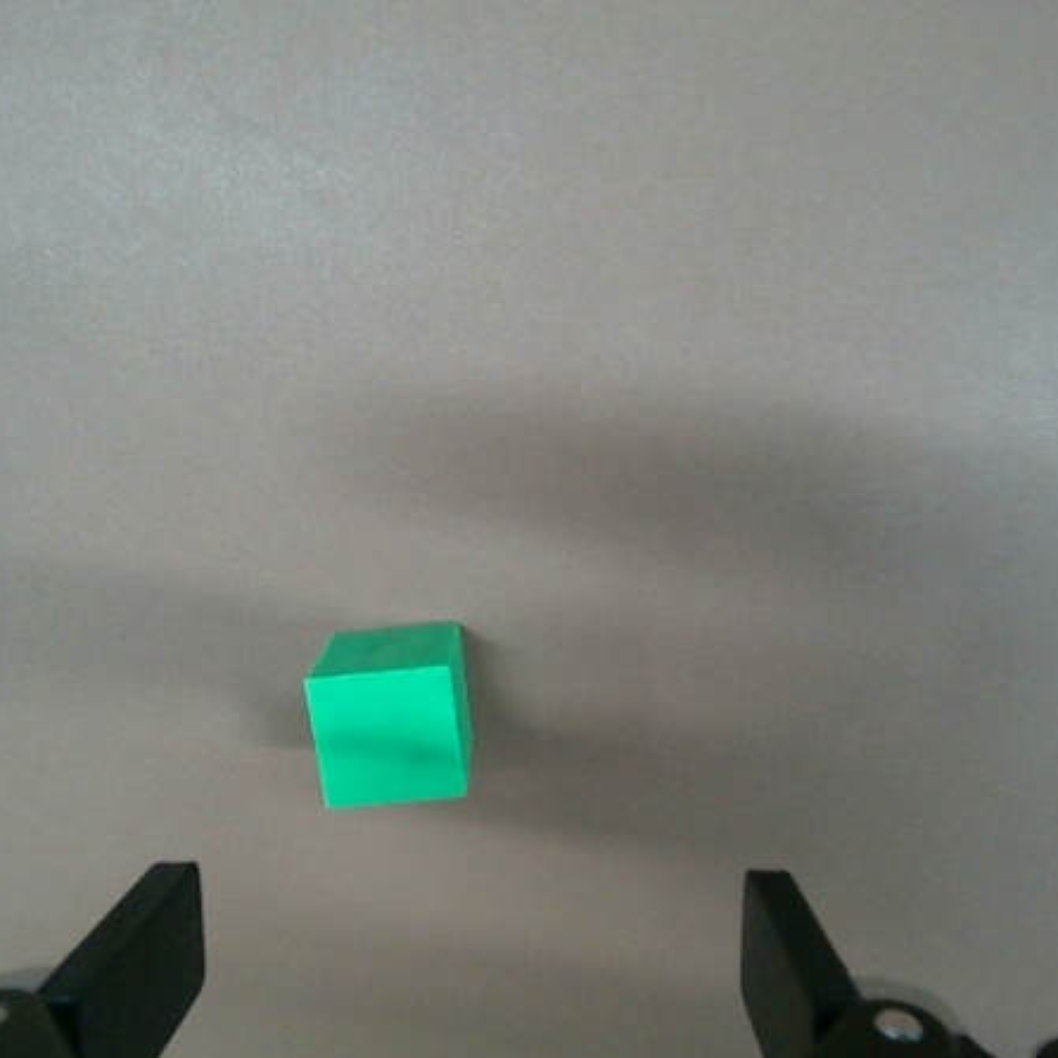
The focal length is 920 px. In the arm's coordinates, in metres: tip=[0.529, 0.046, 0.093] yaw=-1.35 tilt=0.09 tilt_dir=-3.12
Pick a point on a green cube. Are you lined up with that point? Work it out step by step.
Green cube: at (390, 717)
Spot straight below the gripper: (499, 748)
Offset right in the image ≈ -0.021 m
Offset up in the image ≈ 0.024 m
Image right, in the arm's axes = (cos(yaw), sin(yaw)) = (cos(-1.35), sin(-1.35)) = (0.219, -0.976)
Image up, in the arm's axes = (-sin(yaw), cos(yaw)) = (0.976, 0.219)
Move = offset right · image right + offset up · image up = -0.021 · (0.219, -0.976) + 0.024 · (0.976, 0.219) = (0.019, 0.026) m
New position = tip + move = (0.529, 0.046) + (0.019, 0.026) = (0.548, 0.072) m
Distance to move = √(0.019² + 0.026²) = 0.032 m
Lined up (within 0.02 m)? 0.032 ≥ 0.02, so no
